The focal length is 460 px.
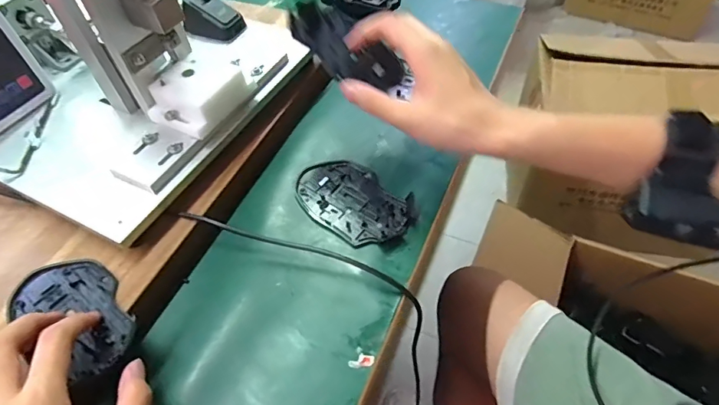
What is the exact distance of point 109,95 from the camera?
44.2cm

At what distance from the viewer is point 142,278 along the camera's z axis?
0.36 m

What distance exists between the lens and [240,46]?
0.50 meters

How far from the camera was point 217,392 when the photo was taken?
1.089ft

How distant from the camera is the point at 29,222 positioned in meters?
0.41

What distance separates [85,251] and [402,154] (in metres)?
0.30

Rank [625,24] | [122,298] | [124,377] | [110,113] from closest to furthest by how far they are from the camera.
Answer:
[124,377] < [122,298] < [110,113] < [625,24]

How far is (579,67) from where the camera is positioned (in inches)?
38.38

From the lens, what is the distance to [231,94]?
413 mm

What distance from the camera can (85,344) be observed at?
1.045ft

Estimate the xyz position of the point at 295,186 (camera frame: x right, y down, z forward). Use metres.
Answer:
(-0.062, -0.016, 0.445)

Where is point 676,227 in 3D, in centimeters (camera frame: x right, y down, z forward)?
(21.4, 1.7, 30.8)

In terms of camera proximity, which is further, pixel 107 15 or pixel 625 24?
pixel 625 24

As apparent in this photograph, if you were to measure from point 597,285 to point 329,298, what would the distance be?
33.14 inches

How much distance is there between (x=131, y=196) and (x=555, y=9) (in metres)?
2.03

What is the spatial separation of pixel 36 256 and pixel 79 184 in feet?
0.22

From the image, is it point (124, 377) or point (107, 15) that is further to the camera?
point (107, 15)

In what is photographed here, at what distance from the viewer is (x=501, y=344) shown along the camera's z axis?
524 millimetres

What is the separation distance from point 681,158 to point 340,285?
10.53 inches

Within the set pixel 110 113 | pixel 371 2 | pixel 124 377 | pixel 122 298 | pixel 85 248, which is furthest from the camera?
pixel 371 2

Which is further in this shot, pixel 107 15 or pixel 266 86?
pixel 266 86

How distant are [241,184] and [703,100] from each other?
1.01m

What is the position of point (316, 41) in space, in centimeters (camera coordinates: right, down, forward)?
(-3.8, -14.4, 40.6)
